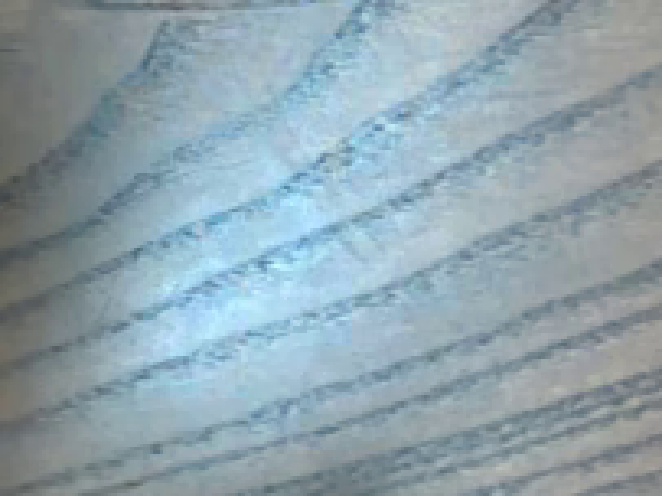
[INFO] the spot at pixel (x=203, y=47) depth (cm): 16.3
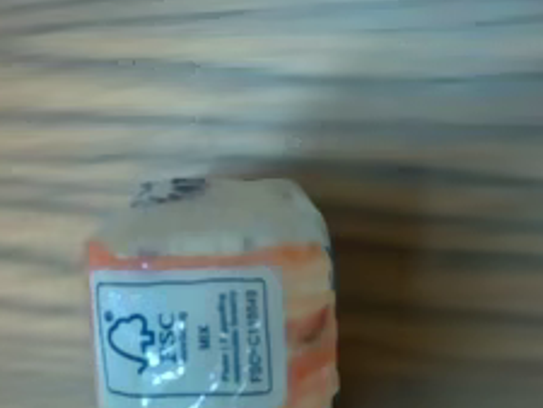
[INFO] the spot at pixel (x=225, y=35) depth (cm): 13.1
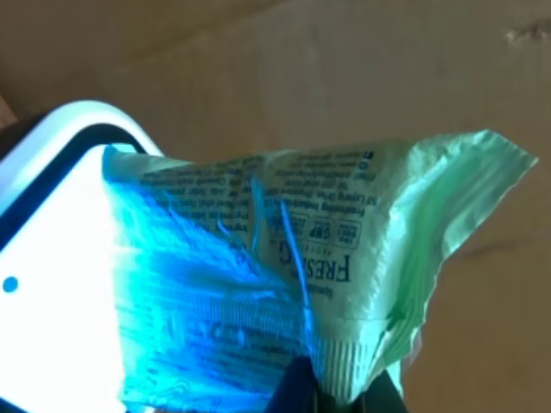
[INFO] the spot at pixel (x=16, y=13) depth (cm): 23.1
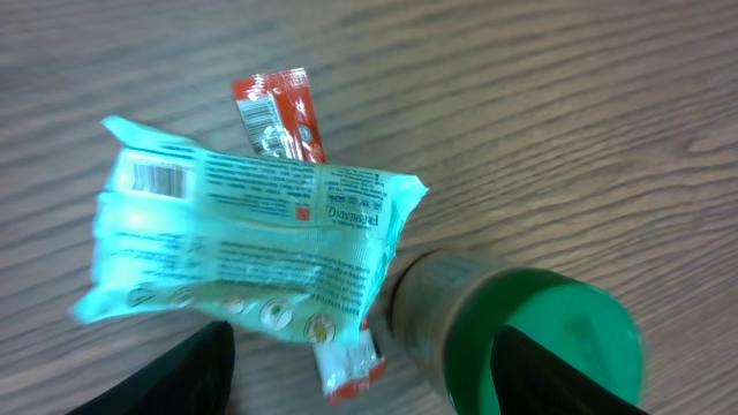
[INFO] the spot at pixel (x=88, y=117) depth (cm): 15.4
